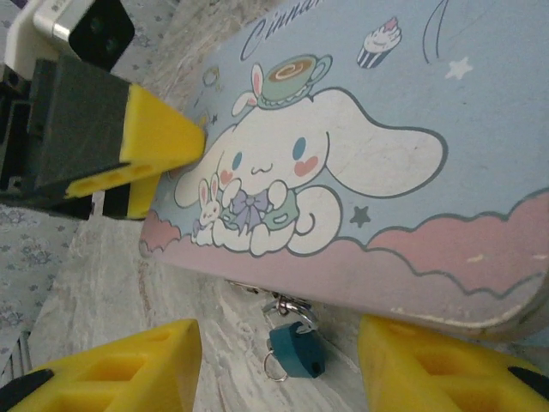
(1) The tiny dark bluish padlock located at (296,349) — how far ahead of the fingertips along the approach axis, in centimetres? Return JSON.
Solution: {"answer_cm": 3.5}
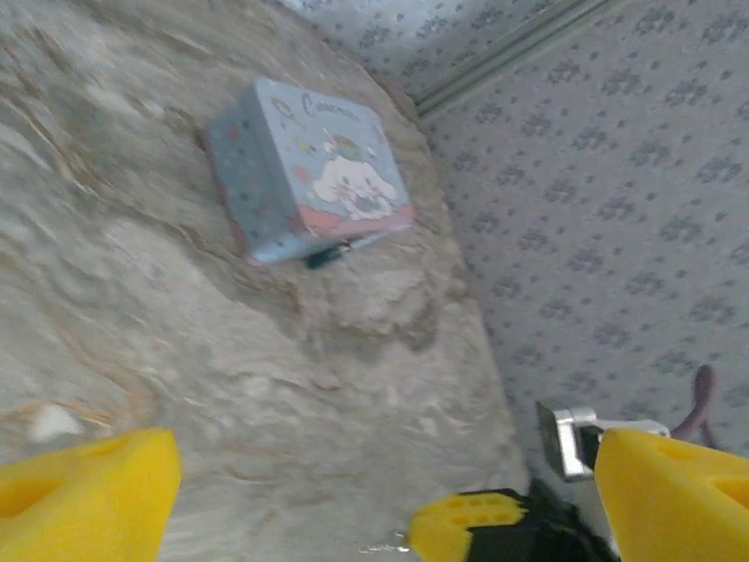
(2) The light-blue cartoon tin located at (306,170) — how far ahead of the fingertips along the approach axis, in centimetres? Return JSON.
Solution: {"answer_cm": 28.3}
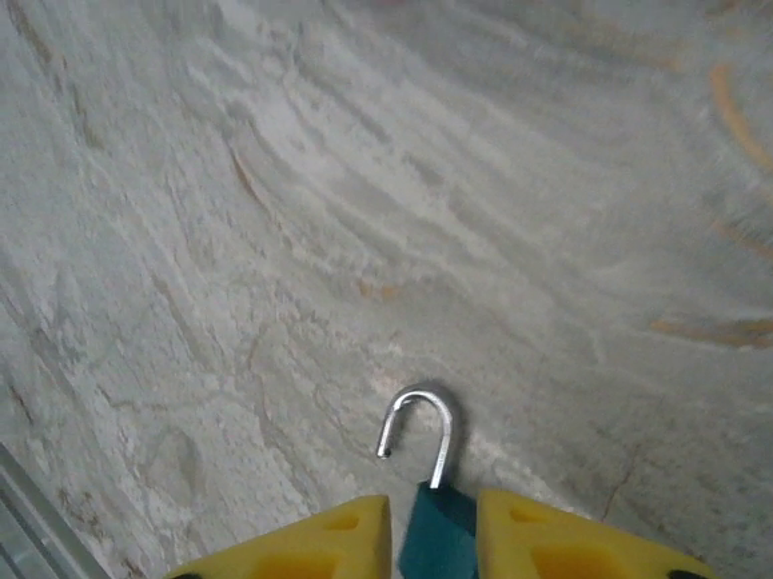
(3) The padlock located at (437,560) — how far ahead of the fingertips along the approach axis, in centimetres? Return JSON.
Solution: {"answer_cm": 1.6}
